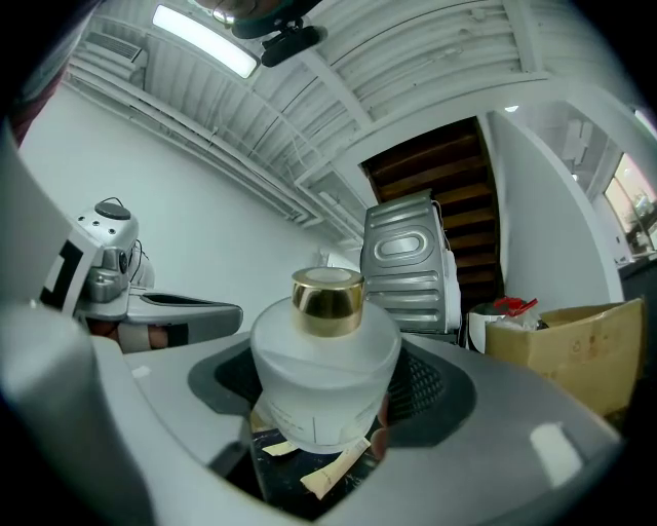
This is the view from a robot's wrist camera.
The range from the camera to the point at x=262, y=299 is 6 feet.
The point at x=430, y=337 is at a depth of 2 feet.
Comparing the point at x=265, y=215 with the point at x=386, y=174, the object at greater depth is the point at x=265, y=215.
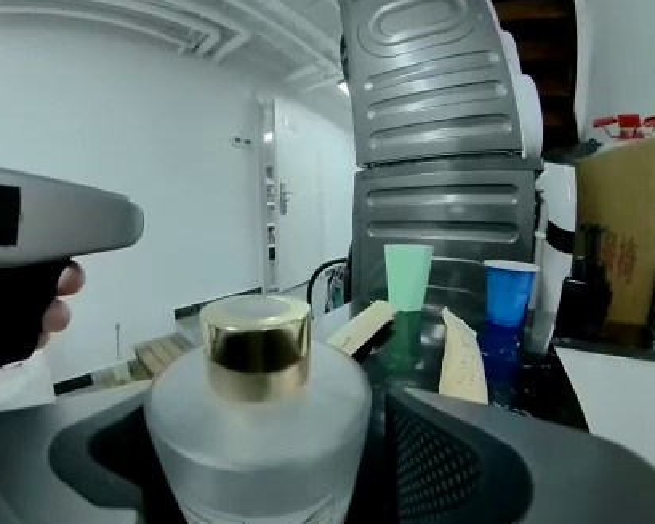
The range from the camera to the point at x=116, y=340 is 4 feet.
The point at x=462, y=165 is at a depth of 2 feet.
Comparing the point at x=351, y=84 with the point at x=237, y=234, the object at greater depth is the point at x=237, y=234.
